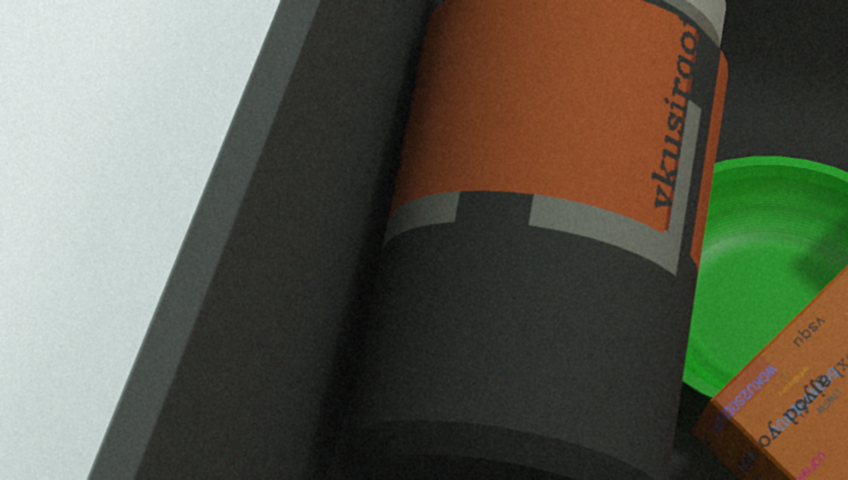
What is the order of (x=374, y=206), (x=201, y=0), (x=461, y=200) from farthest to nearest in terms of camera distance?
(x=201, y=0), (x=374, y=206), (x=461, y=200)

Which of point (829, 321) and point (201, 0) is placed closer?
point (829, 321)

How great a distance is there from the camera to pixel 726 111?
0.691 meters

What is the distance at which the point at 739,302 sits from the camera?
2.112ft

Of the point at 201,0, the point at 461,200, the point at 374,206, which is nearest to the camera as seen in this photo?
the point at 461,200

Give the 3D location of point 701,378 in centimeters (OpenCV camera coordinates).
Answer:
(7.1, 3.5, 62.2)

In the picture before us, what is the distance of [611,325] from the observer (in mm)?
549

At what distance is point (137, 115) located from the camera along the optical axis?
69.0 centimetres

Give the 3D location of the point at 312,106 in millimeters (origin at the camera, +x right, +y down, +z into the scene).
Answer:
(-23, -27, 499)

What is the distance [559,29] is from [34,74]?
0.194 meters

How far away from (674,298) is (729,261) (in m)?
0.091

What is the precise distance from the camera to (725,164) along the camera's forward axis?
2.148 feet

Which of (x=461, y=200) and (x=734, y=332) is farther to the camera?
(x=734, y=332)

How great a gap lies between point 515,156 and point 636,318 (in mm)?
46

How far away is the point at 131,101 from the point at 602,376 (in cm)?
20.6

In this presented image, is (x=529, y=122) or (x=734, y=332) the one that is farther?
(x=734, y=332)

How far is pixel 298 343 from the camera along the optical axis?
538 mm

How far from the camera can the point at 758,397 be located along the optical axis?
1.831 ft

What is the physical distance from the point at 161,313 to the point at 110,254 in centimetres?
22.6

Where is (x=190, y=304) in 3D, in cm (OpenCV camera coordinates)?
(-4.2, 1.2, 43.8)

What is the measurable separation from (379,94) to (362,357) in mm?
62

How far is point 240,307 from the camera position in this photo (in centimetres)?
47.1

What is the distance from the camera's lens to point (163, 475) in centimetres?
43.6
